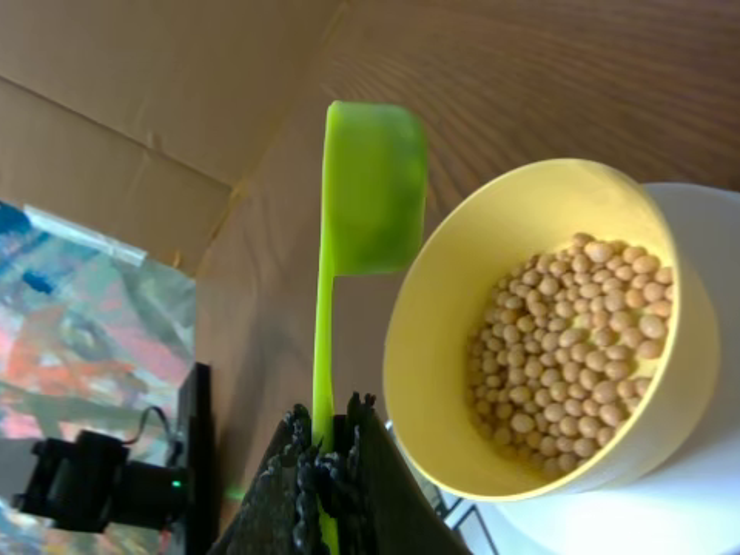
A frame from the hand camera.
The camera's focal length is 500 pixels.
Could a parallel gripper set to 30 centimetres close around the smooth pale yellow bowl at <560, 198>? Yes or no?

yes

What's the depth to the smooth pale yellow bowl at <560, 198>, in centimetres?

18.5 centimetres, roughly.

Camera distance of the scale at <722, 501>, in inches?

That's 5.4 inches.

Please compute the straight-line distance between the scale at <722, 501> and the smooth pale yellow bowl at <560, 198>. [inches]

About 4.2 inches apart.

